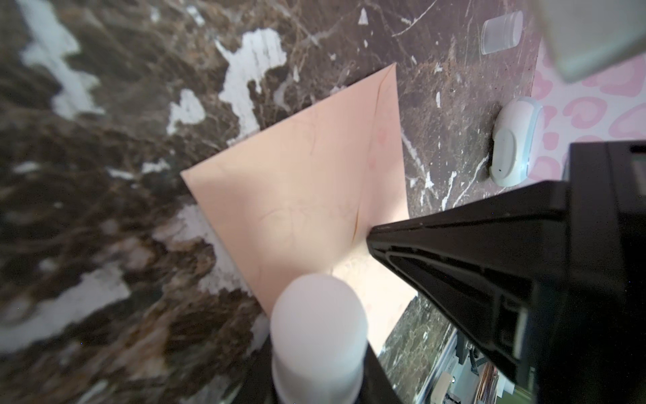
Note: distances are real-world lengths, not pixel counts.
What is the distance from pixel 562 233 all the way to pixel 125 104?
11.6 cm

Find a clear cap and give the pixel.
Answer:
[501,31]

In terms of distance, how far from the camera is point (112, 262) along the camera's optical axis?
2.20 inches

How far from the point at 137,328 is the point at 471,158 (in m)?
0.297

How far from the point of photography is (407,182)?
15.3cm

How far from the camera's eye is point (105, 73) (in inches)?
1.97

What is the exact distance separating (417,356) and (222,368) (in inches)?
8.86

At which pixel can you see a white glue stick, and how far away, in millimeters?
(320, 332), 52 millimeters

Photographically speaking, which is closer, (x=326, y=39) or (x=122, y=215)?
(x=122, y=215)

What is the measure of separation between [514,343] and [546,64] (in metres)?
0.655

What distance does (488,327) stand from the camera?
91 mm

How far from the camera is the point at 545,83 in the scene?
0.483m

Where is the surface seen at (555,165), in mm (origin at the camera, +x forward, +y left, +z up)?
(512, -546, 75)

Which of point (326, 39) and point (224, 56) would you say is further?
point (326, 39)

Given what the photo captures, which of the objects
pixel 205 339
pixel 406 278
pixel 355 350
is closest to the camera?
pixel 355 350

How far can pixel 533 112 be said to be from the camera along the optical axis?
26.4 cm

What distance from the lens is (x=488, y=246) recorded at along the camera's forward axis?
0.073 metres

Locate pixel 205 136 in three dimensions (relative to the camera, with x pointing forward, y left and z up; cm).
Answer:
(6.5, 3.2, 1.8)

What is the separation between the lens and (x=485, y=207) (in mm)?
86
